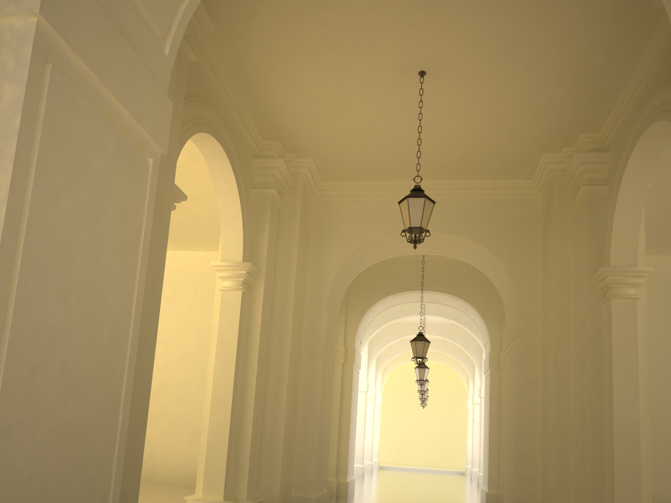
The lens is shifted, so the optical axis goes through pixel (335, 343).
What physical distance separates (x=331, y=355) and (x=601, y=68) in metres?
6.91

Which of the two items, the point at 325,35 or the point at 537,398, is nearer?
the point at 325,35

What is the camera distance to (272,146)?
1006 cm

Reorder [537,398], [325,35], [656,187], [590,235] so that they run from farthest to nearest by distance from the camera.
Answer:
1. [656,187]
2. [537,398]
3. [590,235]
4. [325,35]

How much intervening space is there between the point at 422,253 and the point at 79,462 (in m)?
10.1

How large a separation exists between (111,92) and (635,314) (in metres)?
7.56

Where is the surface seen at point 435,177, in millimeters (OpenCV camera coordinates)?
(1919, -3187, 11022)

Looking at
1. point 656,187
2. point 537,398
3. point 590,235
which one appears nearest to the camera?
point 590,235

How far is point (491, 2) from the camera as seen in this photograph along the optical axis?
6.61 m

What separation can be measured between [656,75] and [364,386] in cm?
1832

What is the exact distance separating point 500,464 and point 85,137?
1324cm

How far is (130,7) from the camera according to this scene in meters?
3.78

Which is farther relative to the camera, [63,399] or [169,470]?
[169,470]

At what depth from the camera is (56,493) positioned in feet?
10.6

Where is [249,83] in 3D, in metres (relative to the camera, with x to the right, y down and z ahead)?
(-1.26, -3.81, 8.43)

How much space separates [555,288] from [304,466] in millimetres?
5507

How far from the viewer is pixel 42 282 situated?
3050 mm

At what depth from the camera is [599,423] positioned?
334 inches

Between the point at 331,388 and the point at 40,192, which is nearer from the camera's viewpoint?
the point at 40,192

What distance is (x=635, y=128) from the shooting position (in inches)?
299

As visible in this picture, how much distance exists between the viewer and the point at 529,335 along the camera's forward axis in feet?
34.6

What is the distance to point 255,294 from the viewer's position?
968 centimetres

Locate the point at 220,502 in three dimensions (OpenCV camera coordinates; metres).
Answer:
(-1.74, 2.41, 8.66)
